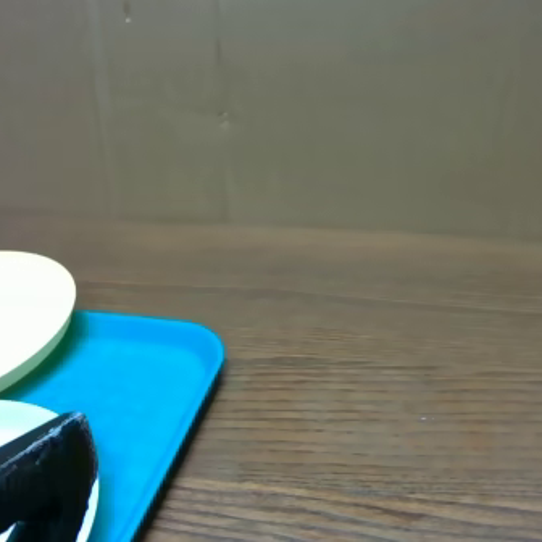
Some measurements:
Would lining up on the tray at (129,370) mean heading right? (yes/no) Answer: no
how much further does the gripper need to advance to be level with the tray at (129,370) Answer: about 9.2 inches
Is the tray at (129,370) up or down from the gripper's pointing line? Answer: down
